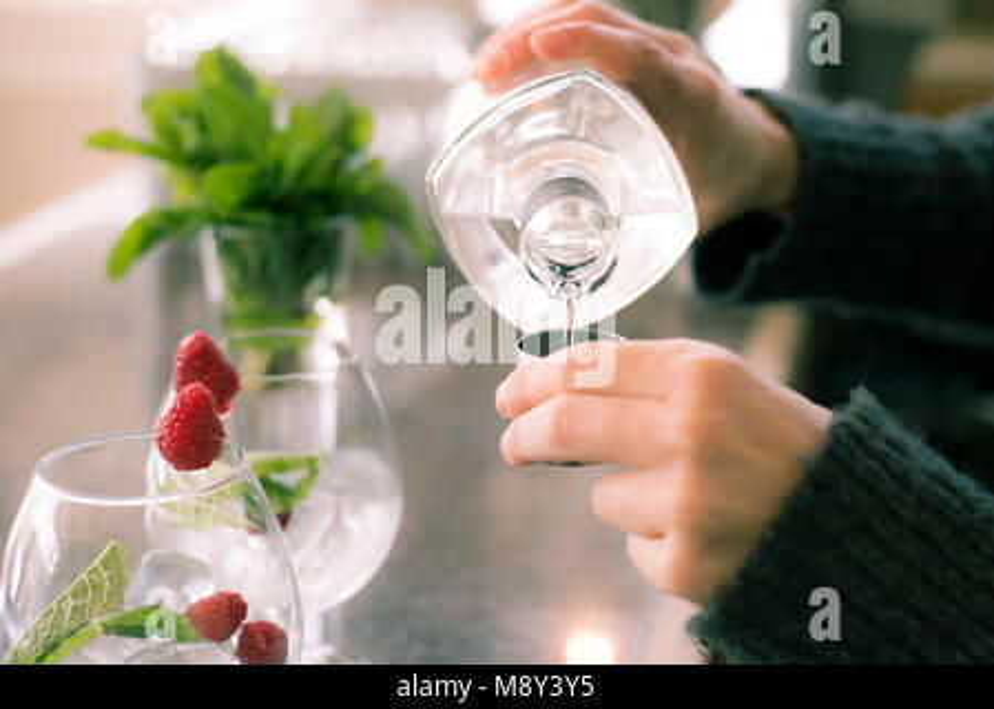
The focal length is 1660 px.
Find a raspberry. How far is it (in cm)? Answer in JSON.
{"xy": [191, 430], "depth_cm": 48.6}
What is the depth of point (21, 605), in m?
0.472
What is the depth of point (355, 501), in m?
0.609
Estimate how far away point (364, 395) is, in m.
0.603
